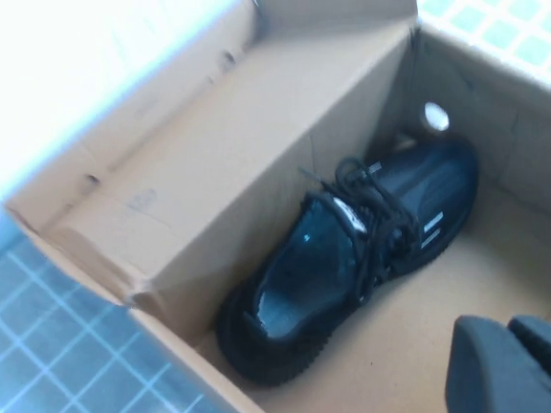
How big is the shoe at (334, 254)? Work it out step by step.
True size ≈ 27.0 cm
Opposite edges: (222, 350), (466, 144)
Size in the image = √((466 − 222)² + (350 − 144)²) = 319 px
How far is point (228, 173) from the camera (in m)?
0.410
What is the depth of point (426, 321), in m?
0.472
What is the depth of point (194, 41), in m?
0.535
